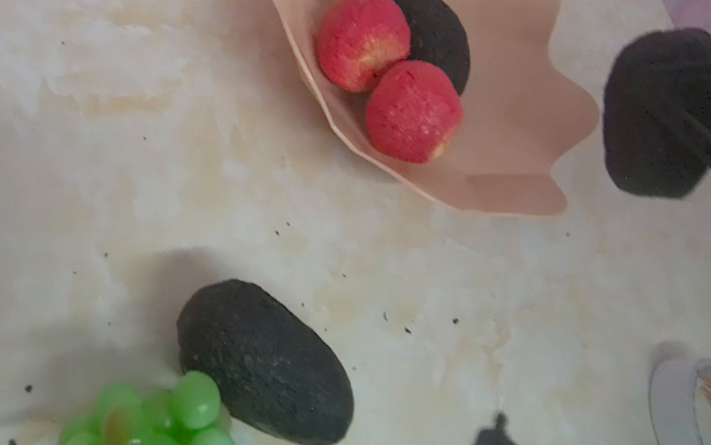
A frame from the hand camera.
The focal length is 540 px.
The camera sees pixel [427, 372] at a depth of 0.36 m.
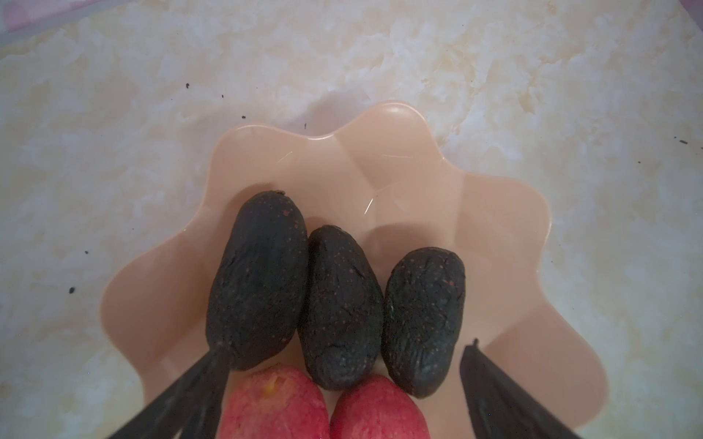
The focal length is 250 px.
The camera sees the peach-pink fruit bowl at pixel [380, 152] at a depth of 0.16 m.
